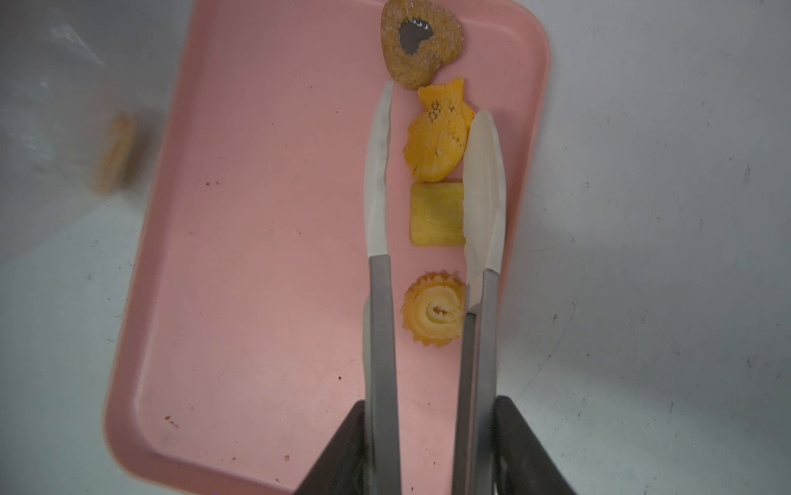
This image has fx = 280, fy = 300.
If the smooth pink tray at pixel column 256, row 257 were pushed to the left in the image, would it end up nearer the photo's centre?
Answer: No
If you scatter-plot the objects' pixel coordinates on matplotlib's default y-up axes without inverting them, which of the ridged orange fish or the sugary brown heart is plotted lower?
Answer: The sugary brown heart
Going from the bottom of the image toward the top, which do you get to later: the ridged orange fish or the sugary brown heart?
Answer: The sugary brown heart
